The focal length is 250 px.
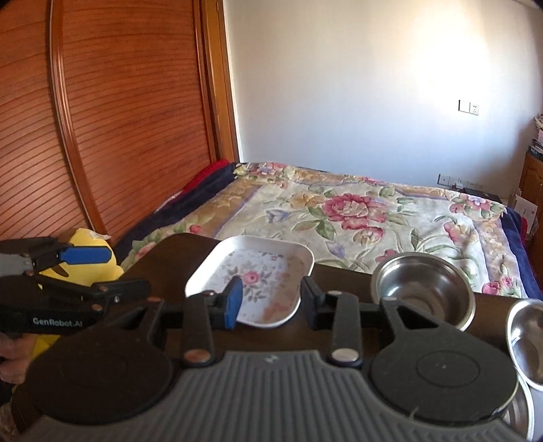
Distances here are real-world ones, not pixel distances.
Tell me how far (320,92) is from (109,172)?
1.588 metres

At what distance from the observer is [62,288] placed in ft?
0.391

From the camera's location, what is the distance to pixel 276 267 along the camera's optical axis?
0.351m

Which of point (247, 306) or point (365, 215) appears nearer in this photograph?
point (247, 306)

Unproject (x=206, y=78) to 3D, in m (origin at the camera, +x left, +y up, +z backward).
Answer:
(0.317, 0.689, -1.023)

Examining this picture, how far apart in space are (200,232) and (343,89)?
59.12 inches

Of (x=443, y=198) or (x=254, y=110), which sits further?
(x=254, y=110)

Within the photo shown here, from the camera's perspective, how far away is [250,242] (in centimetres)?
38.7

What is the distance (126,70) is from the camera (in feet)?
2.177

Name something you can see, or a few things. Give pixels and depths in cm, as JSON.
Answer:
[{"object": "round steel bowl", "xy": [424, 289], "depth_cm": 27.0}, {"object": "square floral plate", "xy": [251, 282], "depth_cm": 33.0}]

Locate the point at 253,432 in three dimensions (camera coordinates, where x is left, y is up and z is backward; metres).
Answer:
(0.004, -0.038, -0.034)

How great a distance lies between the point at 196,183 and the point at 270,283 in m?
0.886

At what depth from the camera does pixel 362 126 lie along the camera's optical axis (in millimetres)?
1720

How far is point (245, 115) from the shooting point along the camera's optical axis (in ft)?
6.812

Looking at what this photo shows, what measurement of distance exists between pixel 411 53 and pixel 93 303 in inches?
78.52

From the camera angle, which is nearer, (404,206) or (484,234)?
(484,234)

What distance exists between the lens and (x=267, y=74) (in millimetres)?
1800

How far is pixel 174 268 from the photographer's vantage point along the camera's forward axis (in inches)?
14.61
